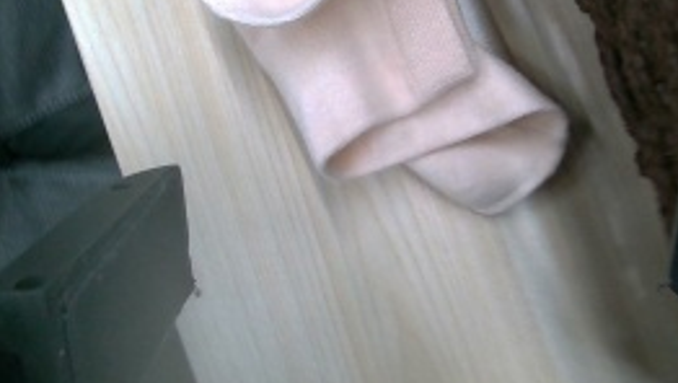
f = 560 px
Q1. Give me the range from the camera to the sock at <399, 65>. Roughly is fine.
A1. about 170 mm

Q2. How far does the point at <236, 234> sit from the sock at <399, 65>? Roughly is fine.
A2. about 75 mm

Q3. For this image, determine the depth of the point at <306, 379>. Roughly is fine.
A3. about 184 mm

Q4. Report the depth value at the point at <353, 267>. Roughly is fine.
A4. about 181 mm

